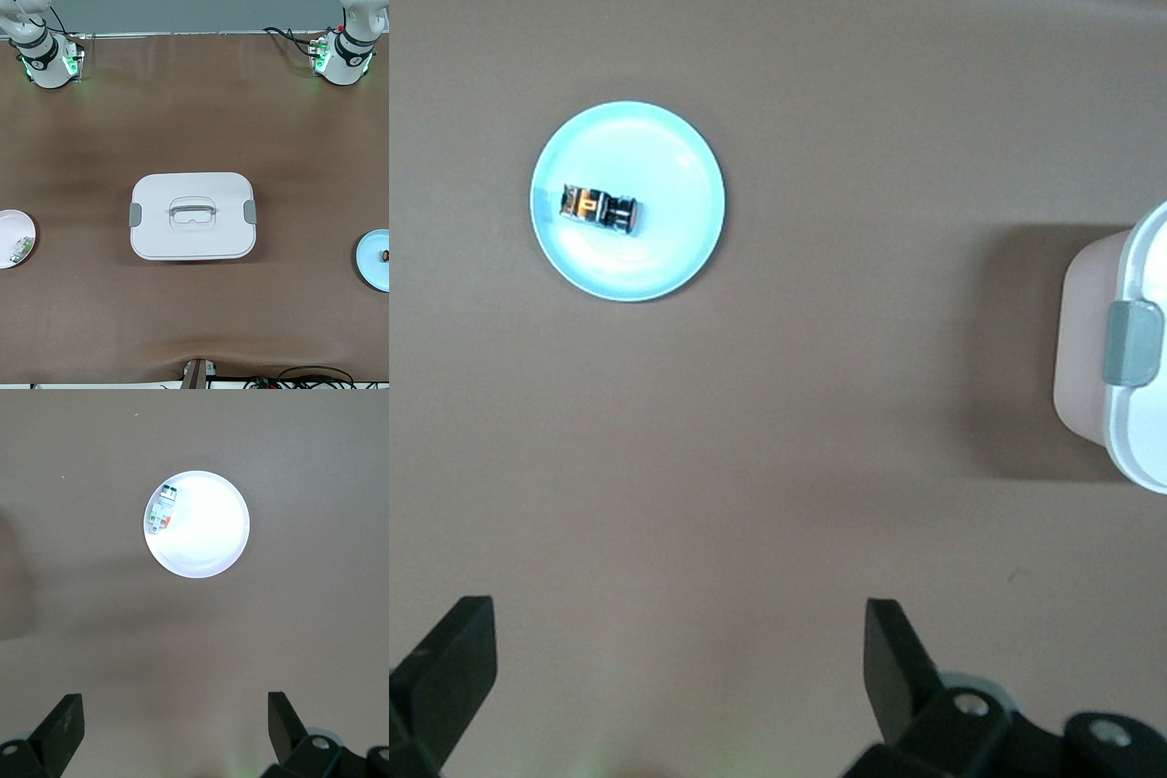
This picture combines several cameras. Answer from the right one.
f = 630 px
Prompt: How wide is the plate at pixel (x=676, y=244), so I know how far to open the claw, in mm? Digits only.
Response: 186

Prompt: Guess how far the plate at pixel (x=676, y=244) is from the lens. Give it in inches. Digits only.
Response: 24.1

